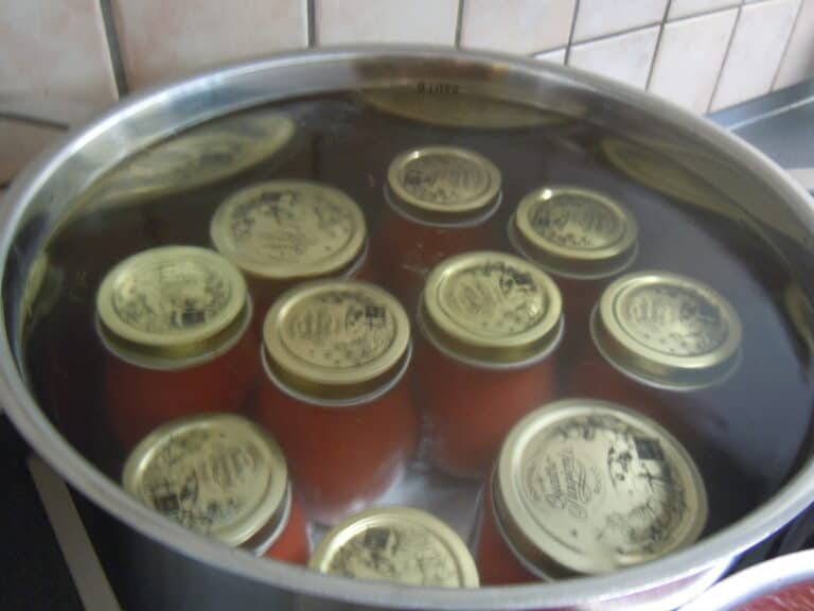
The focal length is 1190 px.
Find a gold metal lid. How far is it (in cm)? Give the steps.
Pixel: (595, 488)
Edges: (495, 479), (705, 501)
Size in pixels = sqrt((705 - 495)**2 + (501 - 479)**2) = 211 px
Actual size ~ 9.3 cm
Depth = focal length * actual size / size in pixels = 1190 * 9.3 / 211 = 52.5 cm
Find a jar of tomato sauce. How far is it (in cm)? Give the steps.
Pixel: (339, 393)
Edges: (331, 280), (343, 516)
Size in pixels = sqrt((343 - 331)**2 + (516 - 280)**2) = 236 px
Actual size ~ 11.2 cm
Depth = focal length * actual size / size in pixels = 1190 * 11.2 / 236 = 56.5 cm
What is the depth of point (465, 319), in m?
0.59
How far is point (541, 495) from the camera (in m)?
0.52
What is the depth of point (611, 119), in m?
0.64
